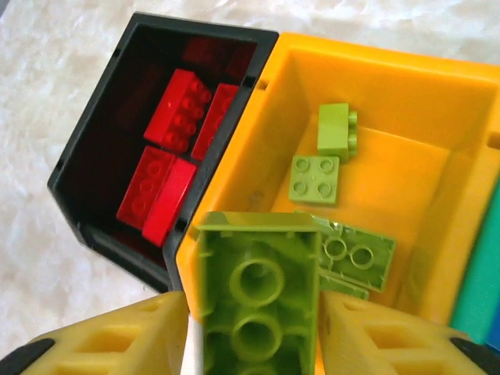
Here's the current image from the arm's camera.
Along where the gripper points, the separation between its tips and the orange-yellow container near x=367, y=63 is 3.9 inches.
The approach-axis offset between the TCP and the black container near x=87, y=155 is 5.6 inches.
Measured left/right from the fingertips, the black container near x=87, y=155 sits 4.6 inches left.
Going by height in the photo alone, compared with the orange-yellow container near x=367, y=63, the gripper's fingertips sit lower.
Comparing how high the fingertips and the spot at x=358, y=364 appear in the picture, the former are higher.
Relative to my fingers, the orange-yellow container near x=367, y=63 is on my right.
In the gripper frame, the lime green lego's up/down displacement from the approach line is 0.5 inches up.
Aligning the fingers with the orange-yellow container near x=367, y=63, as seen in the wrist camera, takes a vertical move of 2.5 inches up.
